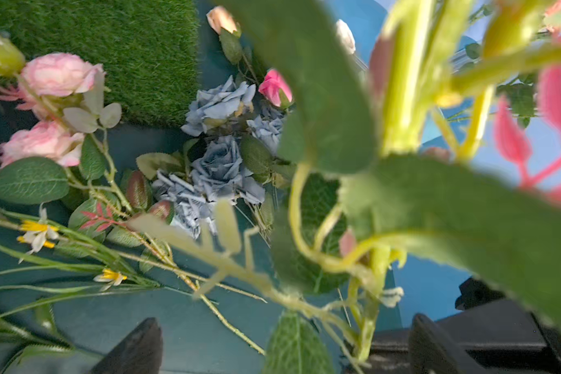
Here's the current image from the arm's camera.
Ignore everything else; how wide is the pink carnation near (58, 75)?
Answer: 3.6 centimeters.
